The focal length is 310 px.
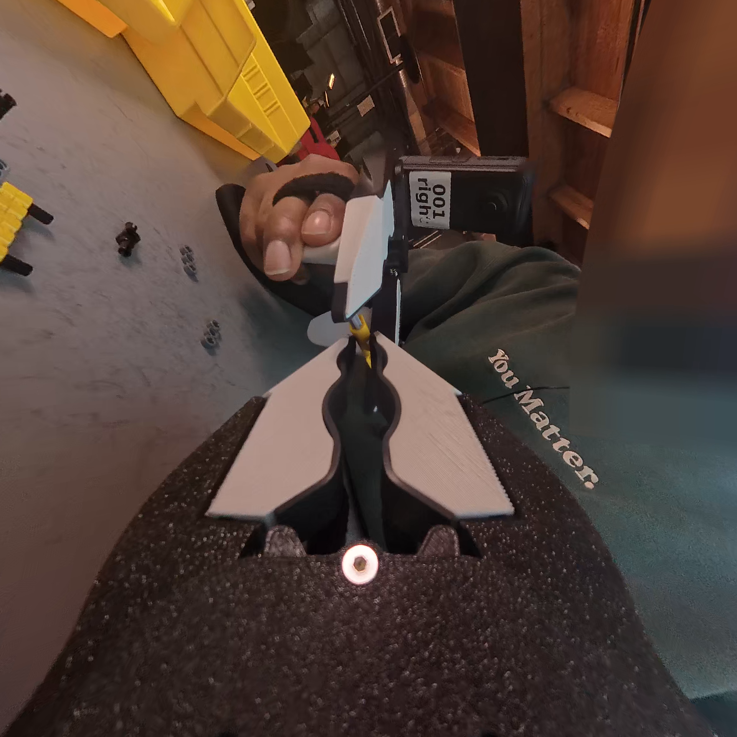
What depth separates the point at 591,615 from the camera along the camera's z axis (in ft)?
0.163

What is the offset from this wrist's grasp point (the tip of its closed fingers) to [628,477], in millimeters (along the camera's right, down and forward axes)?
(182, 91, 64)

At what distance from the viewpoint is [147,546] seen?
0.190 ft

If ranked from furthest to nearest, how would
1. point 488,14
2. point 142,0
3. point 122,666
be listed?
point 488,14 > point 142,0 > point 122,666

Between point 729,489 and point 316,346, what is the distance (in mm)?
337

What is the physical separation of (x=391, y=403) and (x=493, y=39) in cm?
458.8

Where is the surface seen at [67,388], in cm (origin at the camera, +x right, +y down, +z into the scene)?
(-10.3, 0.7, 10.6)

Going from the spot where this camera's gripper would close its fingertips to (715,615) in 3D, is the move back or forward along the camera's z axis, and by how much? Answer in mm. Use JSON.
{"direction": "forward", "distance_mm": 22}

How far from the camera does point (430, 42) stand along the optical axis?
4.552 metres

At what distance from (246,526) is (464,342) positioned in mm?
293

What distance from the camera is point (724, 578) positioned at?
0.181 m

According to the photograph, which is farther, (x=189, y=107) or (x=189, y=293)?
(x=189, y=107)

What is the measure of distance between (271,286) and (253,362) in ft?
0.361

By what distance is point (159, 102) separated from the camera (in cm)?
27.9

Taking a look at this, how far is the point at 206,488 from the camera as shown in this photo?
2.69 inches

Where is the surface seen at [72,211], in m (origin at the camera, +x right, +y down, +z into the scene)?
(-0.136, -0.072, 0.142)

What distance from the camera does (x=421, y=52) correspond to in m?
4.883

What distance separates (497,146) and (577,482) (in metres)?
4.812

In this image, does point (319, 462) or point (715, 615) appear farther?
point (715, 615)

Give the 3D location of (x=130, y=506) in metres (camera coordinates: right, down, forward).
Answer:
(-0.081, 0.047, 0.106)

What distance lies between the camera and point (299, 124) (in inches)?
17.90

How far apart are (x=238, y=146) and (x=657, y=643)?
0.602 metres

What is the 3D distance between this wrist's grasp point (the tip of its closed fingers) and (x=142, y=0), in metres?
0.301

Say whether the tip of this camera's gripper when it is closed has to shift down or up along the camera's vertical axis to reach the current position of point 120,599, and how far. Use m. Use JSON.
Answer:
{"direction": "down", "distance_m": 0.052}

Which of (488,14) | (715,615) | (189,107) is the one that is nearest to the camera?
(715,615)

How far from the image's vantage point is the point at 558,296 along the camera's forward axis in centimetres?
33.0

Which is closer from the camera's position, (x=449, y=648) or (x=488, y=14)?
(x=449, y=648)
